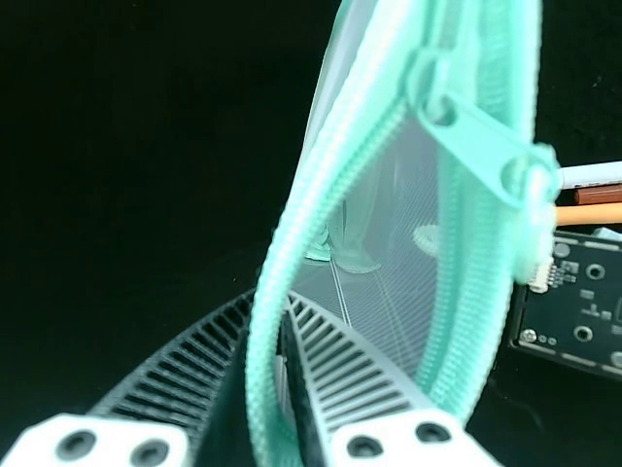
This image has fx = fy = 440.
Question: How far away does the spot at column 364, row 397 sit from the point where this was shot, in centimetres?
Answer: 8.7

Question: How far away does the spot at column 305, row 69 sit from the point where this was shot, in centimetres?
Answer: 26.1

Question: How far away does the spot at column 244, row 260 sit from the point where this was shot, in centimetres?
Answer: 27.7

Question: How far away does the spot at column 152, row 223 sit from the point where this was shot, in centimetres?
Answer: 28.7

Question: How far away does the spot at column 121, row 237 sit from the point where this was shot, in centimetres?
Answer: 29.1

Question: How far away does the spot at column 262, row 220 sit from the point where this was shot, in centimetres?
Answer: 27.3

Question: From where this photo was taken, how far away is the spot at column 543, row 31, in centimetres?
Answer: 23.5

